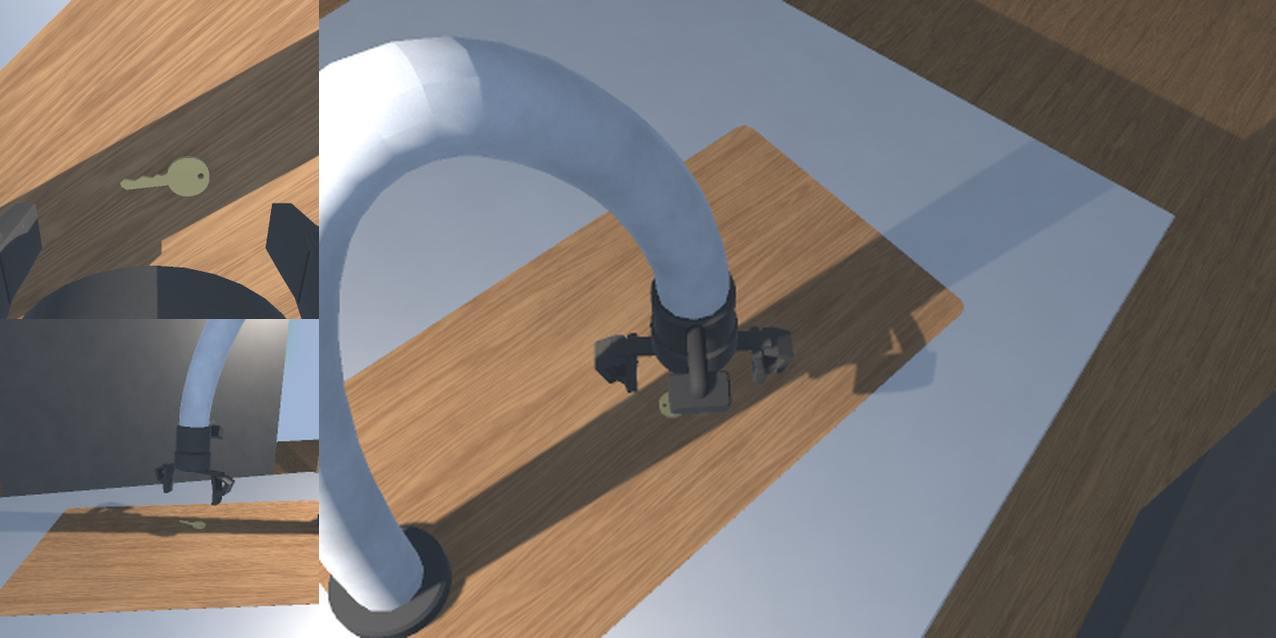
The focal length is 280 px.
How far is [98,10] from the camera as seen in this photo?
0.477 ft

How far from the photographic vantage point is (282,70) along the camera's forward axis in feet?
0.51

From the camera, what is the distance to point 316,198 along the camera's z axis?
186 millimetres

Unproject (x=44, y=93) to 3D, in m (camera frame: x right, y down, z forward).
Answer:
(-0.067, -0.038, 0.162)

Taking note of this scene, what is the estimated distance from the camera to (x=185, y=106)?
16.5 cm

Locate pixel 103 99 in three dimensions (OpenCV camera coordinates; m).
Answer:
(-0.033, -0.035, 0.163)

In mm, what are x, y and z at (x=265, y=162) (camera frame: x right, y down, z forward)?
(65, 1, 177)

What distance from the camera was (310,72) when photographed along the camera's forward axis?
0.515 ft

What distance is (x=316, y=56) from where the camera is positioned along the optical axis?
0.15 meters

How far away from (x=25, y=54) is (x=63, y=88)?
0.03 metres

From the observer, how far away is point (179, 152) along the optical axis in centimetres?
17.5

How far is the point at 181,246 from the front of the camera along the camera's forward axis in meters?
0.20

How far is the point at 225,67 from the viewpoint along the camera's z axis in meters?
0.16
